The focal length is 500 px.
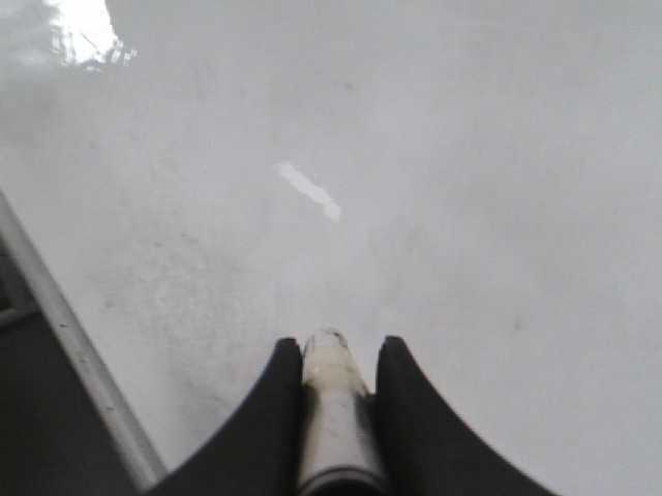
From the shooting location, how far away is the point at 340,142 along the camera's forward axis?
0.952 ft

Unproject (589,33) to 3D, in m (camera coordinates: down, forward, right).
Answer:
(-0.096, 0.240, 0.119)

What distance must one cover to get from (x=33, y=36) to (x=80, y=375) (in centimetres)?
30.0

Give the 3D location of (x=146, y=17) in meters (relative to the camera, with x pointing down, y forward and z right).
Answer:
(-0.163, 0.378, -0.140)

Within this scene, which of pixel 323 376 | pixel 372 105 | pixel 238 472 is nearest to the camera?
pixel 238 472

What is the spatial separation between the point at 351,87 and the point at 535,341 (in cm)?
16.8

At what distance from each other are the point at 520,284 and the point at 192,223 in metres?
0.20

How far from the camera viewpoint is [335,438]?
0.08 meters

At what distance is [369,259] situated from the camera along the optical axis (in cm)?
27.3

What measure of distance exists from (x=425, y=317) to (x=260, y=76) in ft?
0.60

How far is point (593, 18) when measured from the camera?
239 mm

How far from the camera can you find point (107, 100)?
0.39 metres

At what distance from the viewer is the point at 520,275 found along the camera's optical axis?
0.780ft

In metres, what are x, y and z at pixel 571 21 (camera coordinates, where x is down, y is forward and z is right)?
(-0.103, 0.243, 0.112)

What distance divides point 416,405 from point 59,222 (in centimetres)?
37.4

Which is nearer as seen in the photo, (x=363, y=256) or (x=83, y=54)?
(x=363, y=256)

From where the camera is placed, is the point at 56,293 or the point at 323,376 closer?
the point at 323,376

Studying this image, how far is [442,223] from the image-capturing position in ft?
0.85

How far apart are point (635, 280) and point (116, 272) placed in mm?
309

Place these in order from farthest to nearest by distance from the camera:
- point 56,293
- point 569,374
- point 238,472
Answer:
point 56,293 > point 569,374 > point 238,472

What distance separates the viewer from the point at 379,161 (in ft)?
0.91

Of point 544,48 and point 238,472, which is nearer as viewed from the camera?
point 238,472

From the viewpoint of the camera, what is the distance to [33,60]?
1.437 ft
